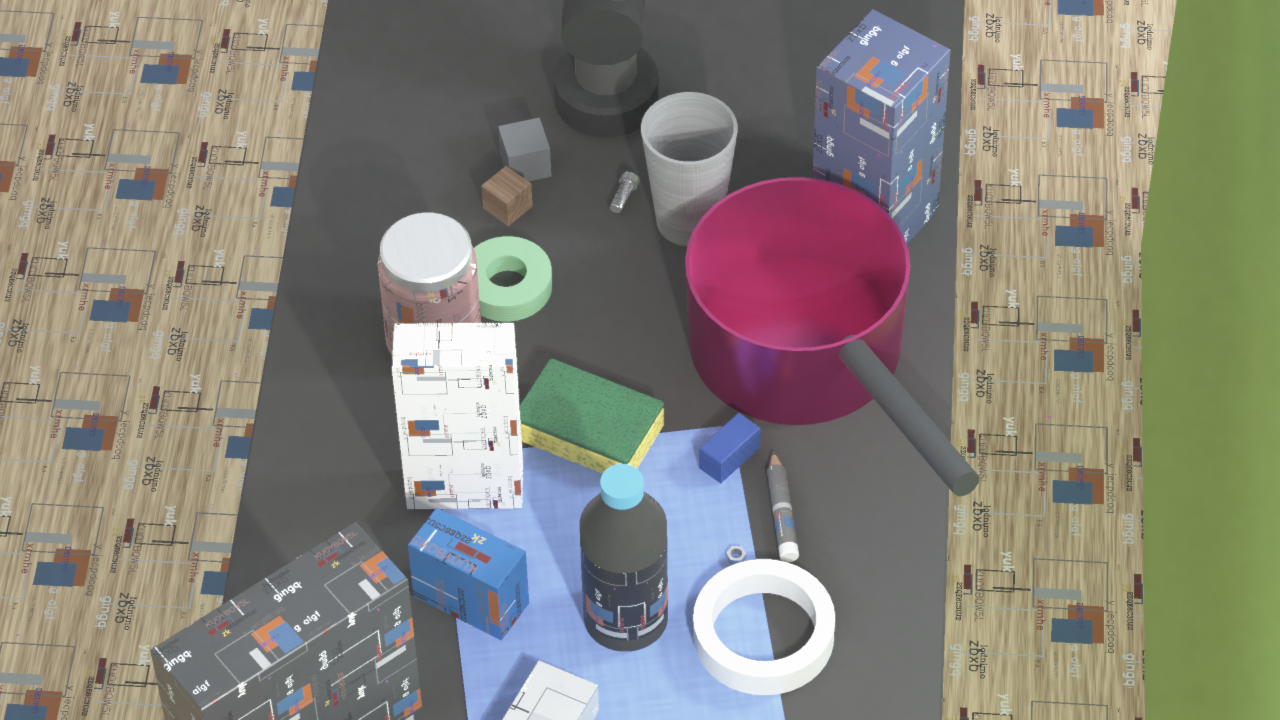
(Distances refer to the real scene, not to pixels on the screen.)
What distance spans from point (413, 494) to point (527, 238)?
0.278 m

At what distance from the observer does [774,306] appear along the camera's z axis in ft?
9.495

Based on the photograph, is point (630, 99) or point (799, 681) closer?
point (799, 681)

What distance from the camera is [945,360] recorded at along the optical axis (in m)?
2.864

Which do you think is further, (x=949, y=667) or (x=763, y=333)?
(x=949, y=667)

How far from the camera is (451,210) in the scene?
296.4 centimetres

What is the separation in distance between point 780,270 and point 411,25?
0.404m

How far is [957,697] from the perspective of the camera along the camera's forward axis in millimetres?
3785

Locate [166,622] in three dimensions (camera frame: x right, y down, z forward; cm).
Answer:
(-49.2, 27.3, 385.5)

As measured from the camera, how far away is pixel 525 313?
289.1 centimetres

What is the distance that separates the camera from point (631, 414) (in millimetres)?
2796

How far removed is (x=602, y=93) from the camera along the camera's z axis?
117.69 inches

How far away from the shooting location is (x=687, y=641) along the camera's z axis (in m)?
2.705

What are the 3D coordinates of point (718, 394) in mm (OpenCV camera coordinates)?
(60, 26, 2841)

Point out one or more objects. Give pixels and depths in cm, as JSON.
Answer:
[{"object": "block", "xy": [729, 448], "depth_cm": 277.8}, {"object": "bolt", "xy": [624, 190], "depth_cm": 295.9}]

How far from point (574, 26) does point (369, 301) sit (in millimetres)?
269

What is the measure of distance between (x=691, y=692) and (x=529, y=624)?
13.2 cm

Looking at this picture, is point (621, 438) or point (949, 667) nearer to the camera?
point (621, 438)
